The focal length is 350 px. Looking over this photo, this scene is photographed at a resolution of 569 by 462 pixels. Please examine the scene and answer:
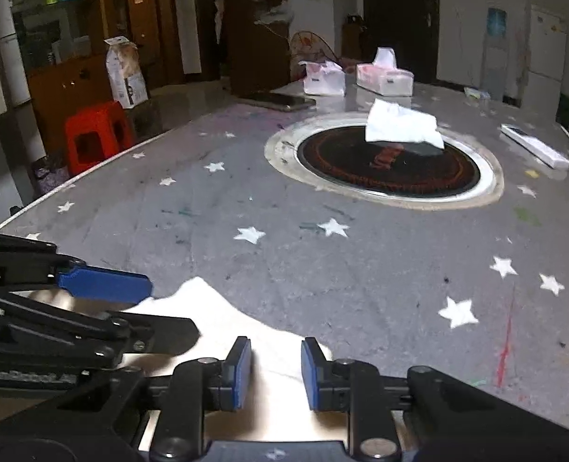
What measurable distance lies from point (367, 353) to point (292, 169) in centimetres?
24.7

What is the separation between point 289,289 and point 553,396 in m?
0.18

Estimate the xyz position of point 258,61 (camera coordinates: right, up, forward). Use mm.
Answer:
(-270, 1880, 3545)

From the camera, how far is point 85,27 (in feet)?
5.98

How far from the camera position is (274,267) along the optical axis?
24.5 centimetres

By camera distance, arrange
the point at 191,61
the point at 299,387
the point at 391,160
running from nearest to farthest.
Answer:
the point at 299,387 < the point at 391,160 < the point at 191,61

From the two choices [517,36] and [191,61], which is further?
[191,61]

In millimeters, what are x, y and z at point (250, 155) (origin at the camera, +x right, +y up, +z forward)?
(-41, 94, 424)

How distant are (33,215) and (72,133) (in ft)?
5.55

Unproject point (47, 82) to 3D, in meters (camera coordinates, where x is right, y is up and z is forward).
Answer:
(-1.359, 0.903, 1.558)

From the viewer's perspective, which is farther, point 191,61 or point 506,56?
point 191,61

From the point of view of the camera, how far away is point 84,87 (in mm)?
1805

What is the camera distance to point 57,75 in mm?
1607

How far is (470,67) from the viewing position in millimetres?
3716

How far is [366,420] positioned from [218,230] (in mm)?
238

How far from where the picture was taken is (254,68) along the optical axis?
11.607ft

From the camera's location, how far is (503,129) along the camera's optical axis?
52.4cm

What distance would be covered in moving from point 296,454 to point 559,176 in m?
0.54

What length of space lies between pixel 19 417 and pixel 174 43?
5221 mm

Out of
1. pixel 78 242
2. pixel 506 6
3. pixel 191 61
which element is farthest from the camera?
pixel 191 61

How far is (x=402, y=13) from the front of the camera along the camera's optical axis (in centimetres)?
377.4

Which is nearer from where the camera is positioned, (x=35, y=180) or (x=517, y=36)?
(x=35, y=180)

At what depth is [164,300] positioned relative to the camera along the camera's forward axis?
8.31 inches
